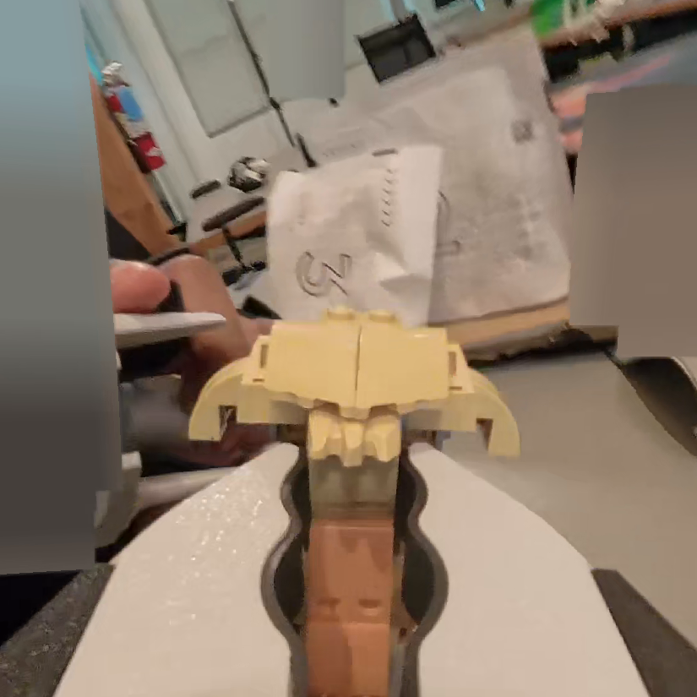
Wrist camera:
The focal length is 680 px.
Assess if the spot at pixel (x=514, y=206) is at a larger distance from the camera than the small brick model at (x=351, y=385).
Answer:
Yes
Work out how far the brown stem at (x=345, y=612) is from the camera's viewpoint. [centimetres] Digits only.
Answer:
11.4
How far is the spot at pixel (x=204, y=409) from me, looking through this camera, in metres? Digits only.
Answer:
0.129
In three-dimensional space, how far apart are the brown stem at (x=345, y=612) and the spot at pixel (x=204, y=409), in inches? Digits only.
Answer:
1.8
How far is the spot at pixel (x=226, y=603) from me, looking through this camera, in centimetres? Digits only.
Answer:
8.3
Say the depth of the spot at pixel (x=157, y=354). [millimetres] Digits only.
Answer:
223
